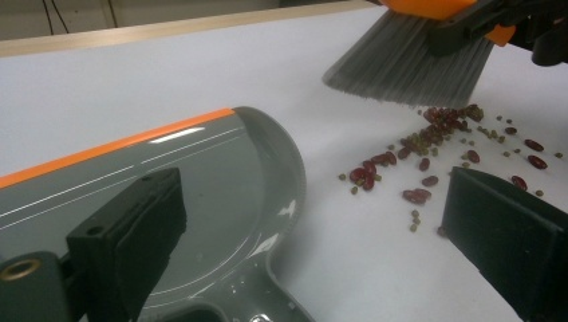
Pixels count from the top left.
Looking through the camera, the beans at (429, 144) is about 260 mm away.
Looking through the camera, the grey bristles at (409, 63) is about 196 mm away.
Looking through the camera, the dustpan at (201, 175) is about 199 mm away.
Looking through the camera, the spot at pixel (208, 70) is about 307 mm away.
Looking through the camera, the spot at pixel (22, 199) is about 165 mm away.
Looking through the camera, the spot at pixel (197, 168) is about 203 mm away.
